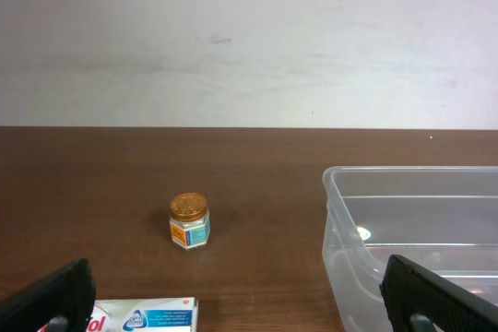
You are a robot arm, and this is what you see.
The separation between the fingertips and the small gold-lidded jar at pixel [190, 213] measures 23.1 centimetres.
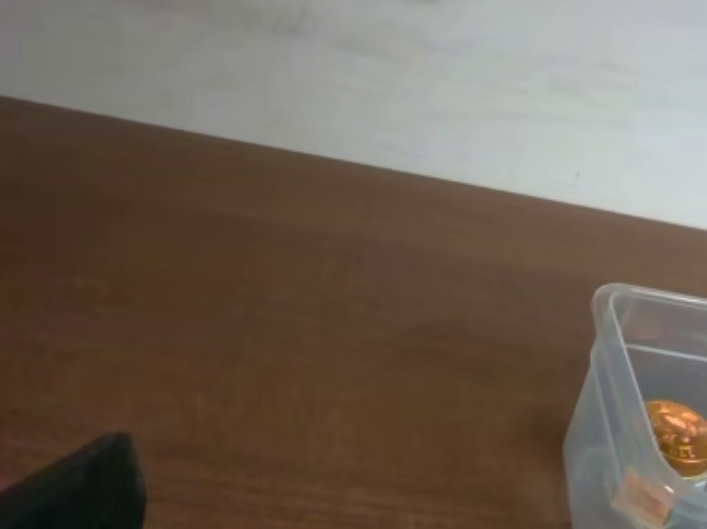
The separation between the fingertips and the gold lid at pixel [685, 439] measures 23.1 centimetres.
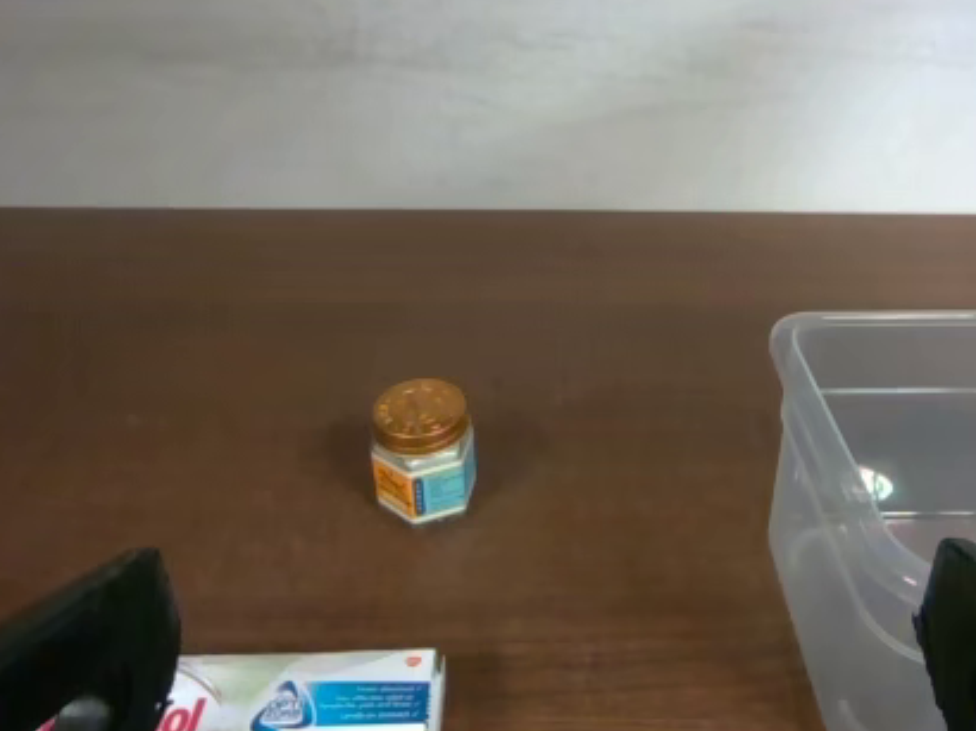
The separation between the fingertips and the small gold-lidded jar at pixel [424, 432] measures 23.0 centimetres.
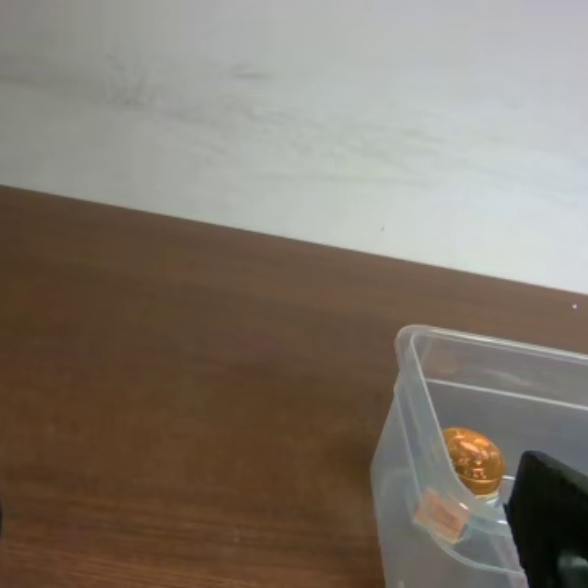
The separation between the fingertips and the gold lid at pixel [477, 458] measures 23.2 centimetres.
